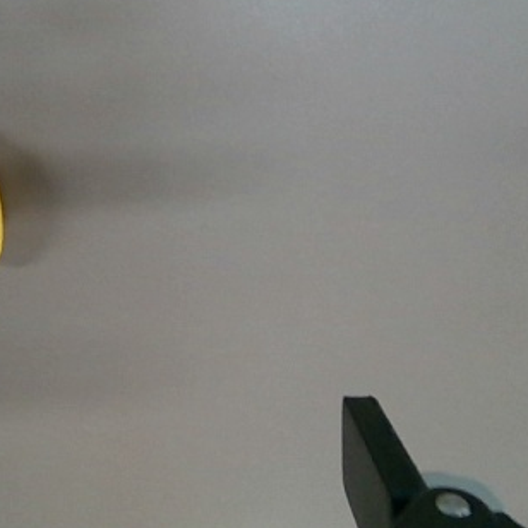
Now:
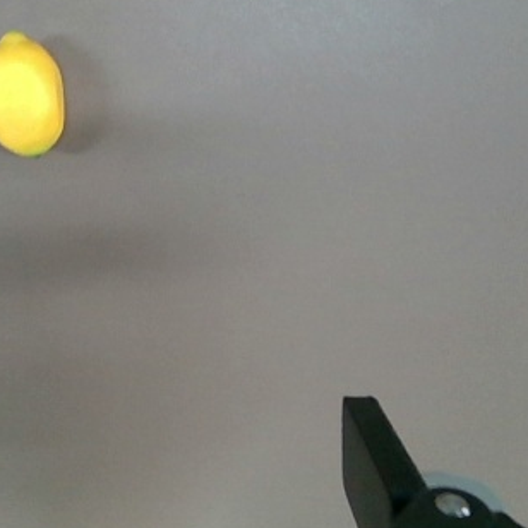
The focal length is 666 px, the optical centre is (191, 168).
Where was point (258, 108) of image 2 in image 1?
[235, 206]
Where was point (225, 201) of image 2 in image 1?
[200, 308]
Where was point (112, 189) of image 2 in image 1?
[67, 300]
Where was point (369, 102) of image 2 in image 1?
[366, 194]
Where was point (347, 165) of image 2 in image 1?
[340, 265]
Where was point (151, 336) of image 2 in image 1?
[121, 451]
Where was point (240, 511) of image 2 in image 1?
out of view
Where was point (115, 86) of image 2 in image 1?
[64, 187]
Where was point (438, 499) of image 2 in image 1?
on the gripper
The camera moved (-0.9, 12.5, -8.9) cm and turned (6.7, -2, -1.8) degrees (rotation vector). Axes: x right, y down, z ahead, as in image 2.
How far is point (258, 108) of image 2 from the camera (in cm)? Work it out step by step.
In image 1: (235, 206)
Lens distortion: small
Corrected for the turn = (235, 206) rotated by (-6.7, 2, 1.8) degrees = (257, 287)
Parallax in y = 287 − 108 = 179 px
Pixels from centre = 287 − 168 = 119 px
Depth = (focal length × move down − pixels from centre × move ahead) / parallax = (666 × 12.5 − 119 × (-8.9)) / 179 = (8325 − (-1059.1)) / 179 = 9384.1 / 179 = 52.4 cm
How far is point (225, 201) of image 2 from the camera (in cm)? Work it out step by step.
In image 1: (200, 308)
Lens distortion: small
Corrected for the turn = (200, 308) rotated by (-6.7, 2, 1.8) degrees = (218, 393)
Parallax in y = 393 − 201 = 192 px
Pixels from centre = 393 − 168 = 225 px
Depth = (focal length × move down − pixels from centre × move ahead) / parallax = (666 × 12.5 − 225 × (-8.9)) / 192 = (8325 − (-2002.5)) / 192 = 10327.5 / 192 = 53.8 cm
